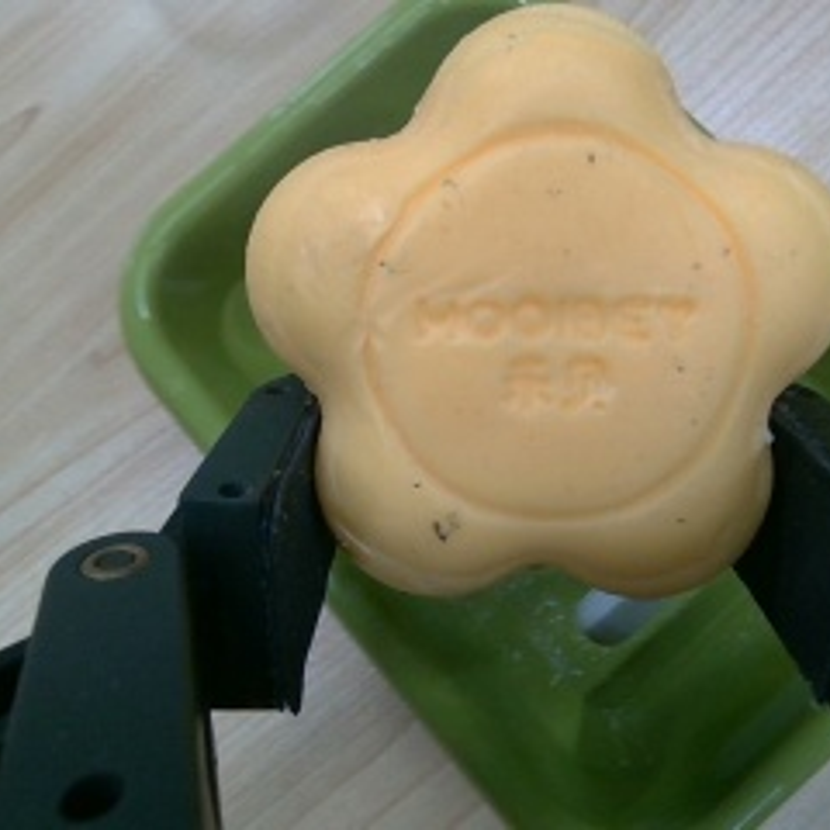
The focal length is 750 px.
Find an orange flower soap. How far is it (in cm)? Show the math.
Position in the image: (551, 274)
Edges: (326, 511), (780, 159)
Apparent span = sqrt((780 - 326)**2 + (511 - 159)**2) = 574 px
Physical span ~ 5.2 cm
Distance = focal length * physical span / apparent span = 750 * 5.2 / 574 = 6.8 cm
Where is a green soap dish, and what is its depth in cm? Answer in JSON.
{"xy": [665, 731], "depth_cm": 12.0}
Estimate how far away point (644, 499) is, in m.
0.066
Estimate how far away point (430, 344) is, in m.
0.064
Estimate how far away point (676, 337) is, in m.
0.063
